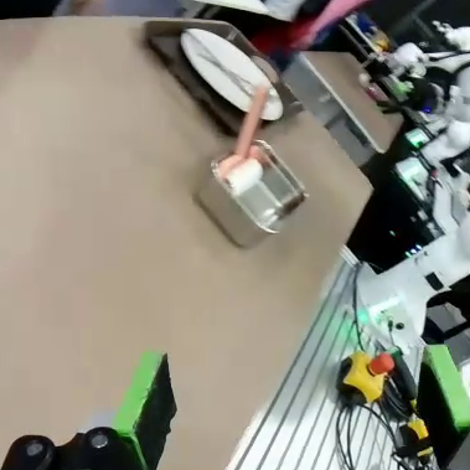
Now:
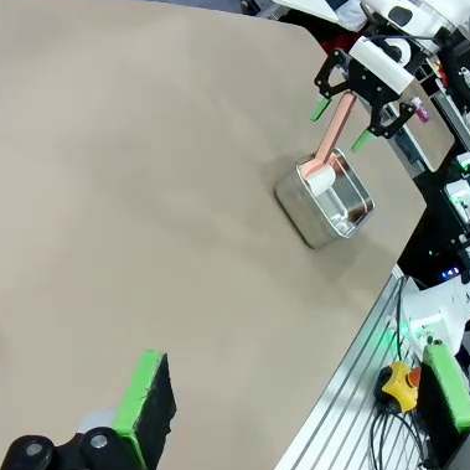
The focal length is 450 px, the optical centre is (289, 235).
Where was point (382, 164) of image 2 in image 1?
[319, 151]
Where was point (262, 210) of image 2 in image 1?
[184, 213]
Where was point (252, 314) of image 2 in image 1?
[178, 322]
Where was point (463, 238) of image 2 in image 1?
[422, 215]
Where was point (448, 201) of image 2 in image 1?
[400, 180]
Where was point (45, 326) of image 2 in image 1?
out of view
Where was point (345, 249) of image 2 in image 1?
[278, 244]
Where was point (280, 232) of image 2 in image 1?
[206, 234]
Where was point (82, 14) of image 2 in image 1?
out of view
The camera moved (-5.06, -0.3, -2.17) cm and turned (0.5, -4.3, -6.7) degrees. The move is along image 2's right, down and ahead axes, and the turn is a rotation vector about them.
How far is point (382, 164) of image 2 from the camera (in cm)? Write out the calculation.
Match in image 1: (319, 151)
Lens distortion: small
With the camera's turn undone = (319, 151) rotated by (-0.5, 4.3, 6.7) degrees = (362, 160)
Disparity in x = 362 - 382 = -20 px
Pixels from centre = 362 - 289 = 73 px
Depth = (focal length × move right - pixels from centre × move ahead) / disparity = (450 × (-5.06) - 73 × (-2.17)) / (-20) = (-2277 - (-158.41)) / (-20) = -2118.59 / (-20) = 105.9 cm
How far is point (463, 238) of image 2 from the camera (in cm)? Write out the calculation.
Match in image 1: (422, 215)
Lens distortion: too large to triangulate
Estimated depth ≈ 203.9 cm
